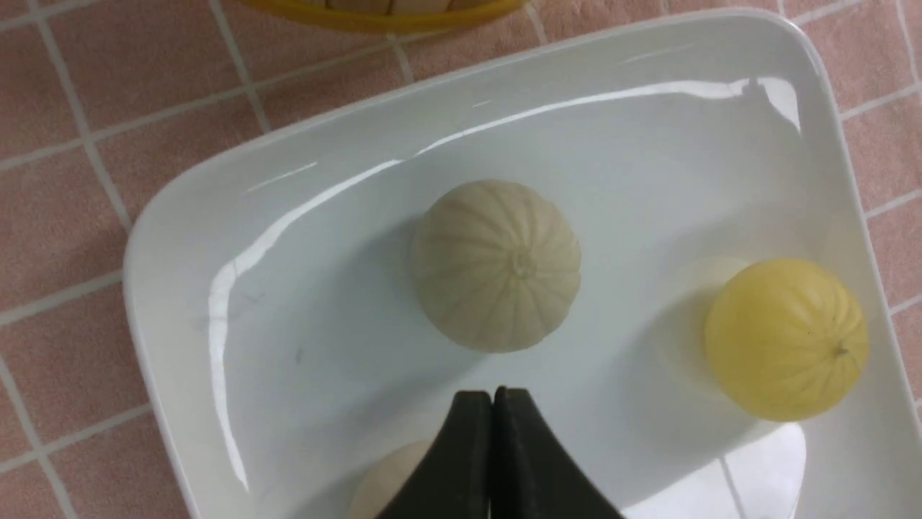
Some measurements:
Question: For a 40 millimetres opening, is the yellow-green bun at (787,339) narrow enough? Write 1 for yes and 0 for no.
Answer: 0

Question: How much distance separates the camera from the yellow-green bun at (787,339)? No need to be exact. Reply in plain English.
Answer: The yellow-green bun at (787,339) sits 202 millimetres from the camera.

